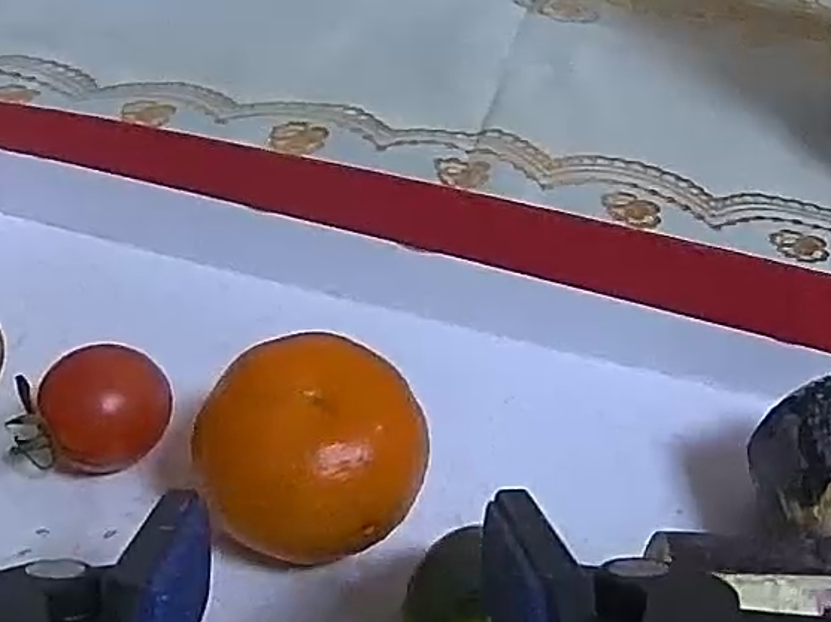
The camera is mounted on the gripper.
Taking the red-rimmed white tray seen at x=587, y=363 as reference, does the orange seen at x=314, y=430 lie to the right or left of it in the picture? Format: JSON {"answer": "left"}
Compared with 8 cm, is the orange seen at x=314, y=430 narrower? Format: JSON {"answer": true}
